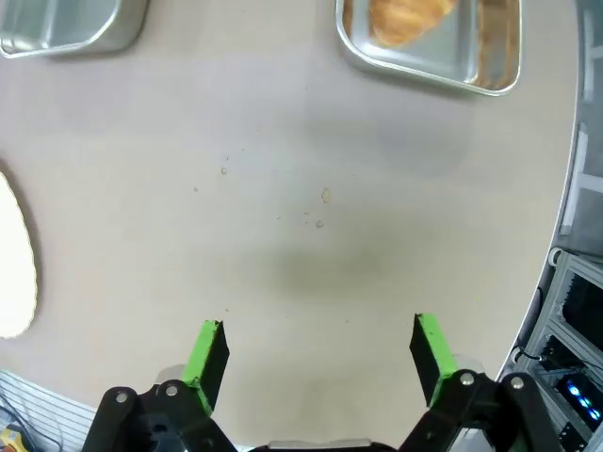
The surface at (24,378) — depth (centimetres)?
30.7 centimetres.
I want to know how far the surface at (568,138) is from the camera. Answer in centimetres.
23.2 centimetres.
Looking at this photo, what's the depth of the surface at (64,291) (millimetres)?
270 millimetres.
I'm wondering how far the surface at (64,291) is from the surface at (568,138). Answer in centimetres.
49.5 centimetres.
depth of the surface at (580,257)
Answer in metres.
1.026 metres.
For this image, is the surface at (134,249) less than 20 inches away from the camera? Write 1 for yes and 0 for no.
1
